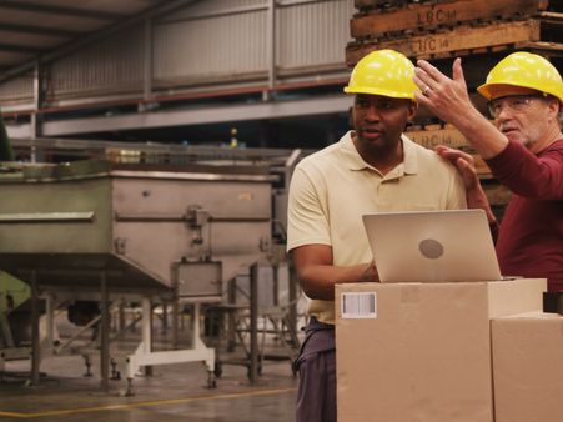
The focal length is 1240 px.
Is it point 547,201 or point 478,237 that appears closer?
point 478,237

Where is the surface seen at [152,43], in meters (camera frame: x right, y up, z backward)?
(-2.98, 3.89, -28.76)

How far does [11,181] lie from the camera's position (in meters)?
12.3

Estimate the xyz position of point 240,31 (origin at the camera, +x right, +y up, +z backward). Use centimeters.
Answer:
(-90, 391, -2708)

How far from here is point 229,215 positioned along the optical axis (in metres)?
12.2

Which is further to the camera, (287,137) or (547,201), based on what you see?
(287,137)

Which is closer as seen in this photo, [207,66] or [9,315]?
[9,315]

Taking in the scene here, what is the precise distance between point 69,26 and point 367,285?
26.0m

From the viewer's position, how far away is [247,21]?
88.6ft

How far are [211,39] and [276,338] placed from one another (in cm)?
1200

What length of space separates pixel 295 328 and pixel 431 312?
11.3 m

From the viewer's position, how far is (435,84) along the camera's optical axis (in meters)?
3.96

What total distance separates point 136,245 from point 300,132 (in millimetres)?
17773

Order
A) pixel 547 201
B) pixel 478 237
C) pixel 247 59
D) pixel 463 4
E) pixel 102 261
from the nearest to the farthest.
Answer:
pixel 478 237 < pixel 547 201 < pixel 463 4 < pixel 102 261 < pixel 247 59

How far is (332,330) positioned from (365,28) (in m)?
4.18

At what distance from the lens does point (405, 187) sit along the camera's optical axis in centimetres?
437

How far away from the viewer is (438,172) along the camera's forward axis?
444cm

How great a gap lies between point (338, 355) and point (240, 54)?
2357cm

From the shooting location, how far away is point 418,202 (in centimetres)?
438

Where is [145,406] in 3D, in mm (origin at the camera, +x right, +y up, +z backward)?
(-1189, -1707, -10836)

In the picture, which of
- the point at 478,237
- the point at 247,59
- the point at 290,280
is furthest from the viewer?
the point at 247,59

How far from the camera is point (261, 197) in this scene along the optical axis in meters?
12.4

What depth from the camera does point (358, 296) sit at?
3.79m
